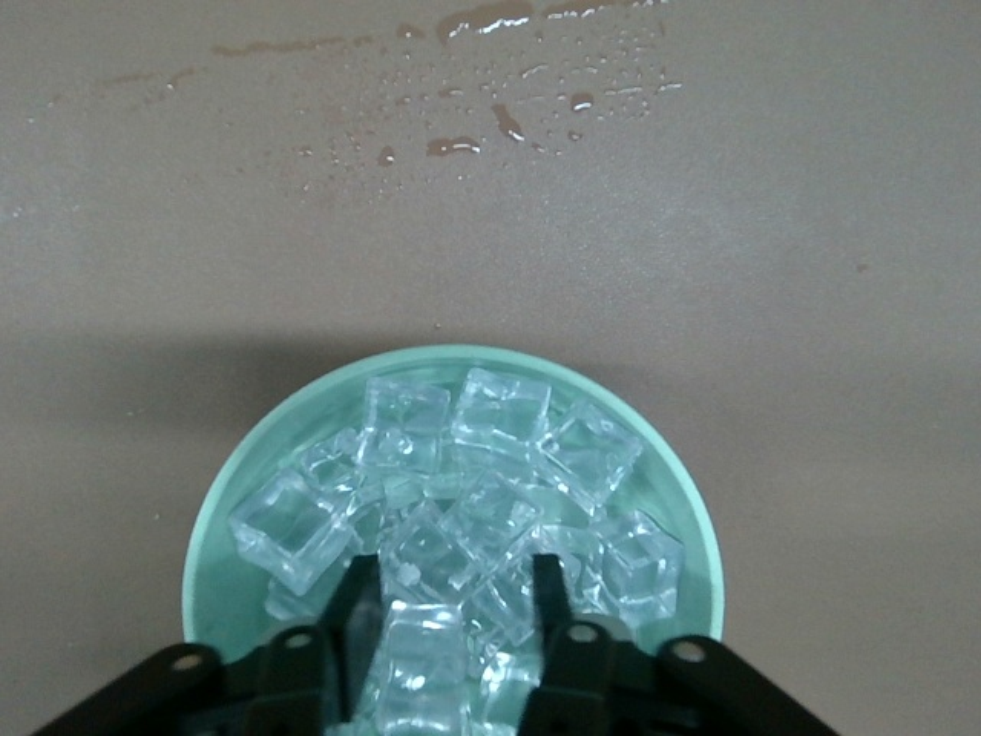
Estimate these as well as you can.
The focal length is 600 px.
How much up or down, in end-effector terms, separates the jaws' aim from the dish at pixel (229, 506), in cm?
2.5 centimeters up
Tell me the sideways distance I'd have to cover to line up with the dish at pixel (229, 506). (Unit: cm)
5.8 centimeters to the left
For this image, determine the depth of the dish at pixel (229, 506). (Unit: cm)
15.4 centimeters
